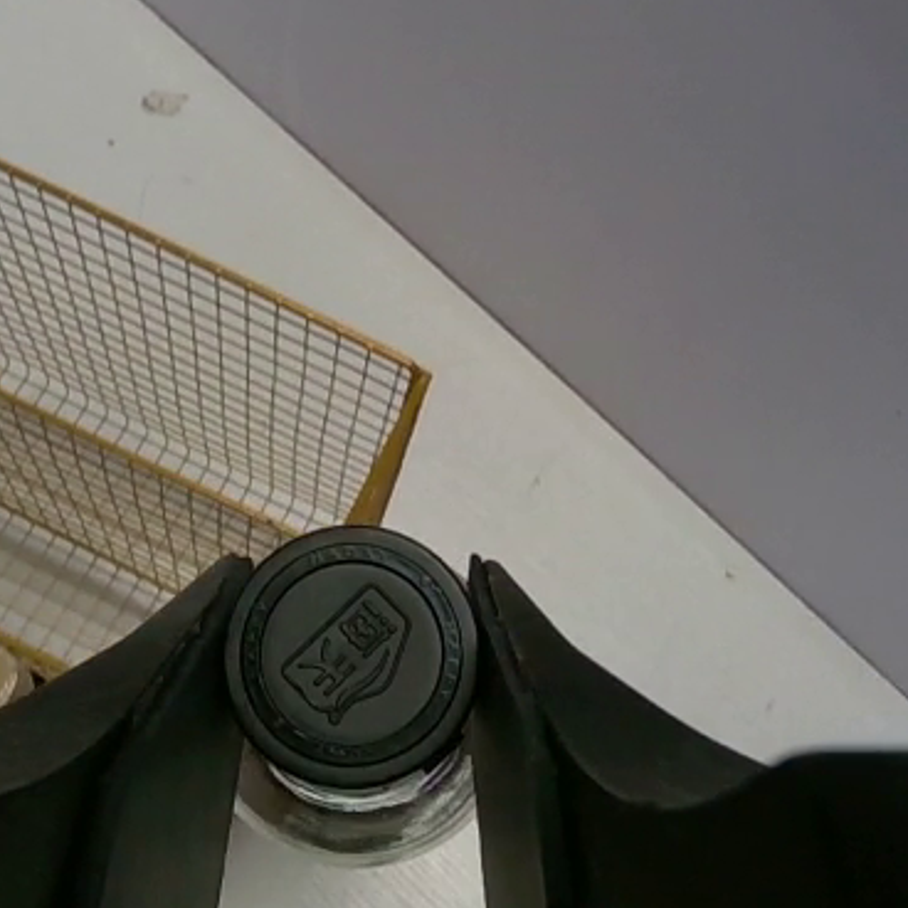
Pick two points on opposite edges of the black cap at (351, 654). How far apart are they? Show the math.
Actual span ≈ 3.2 cm
Edge pixels: (351, 526), (351, 785)
Apparent span = 785 − 526 = 259 px
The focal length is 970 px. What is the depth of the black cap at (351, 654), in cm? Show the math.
Depth = focal length × actual span ÷ apparent span = 970 × 3.2 ÷ 259 = 12.0 cm
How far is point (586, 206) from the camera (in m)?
0.530
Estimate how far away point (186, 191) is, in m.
0.666
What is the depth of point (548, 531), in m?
0.601
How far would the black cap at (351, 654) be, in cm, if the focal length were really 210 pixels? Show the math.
Depth = focal length × actual span ÷ apparent span = 210 × 3.2 ÷ 259 = 2.6 cm
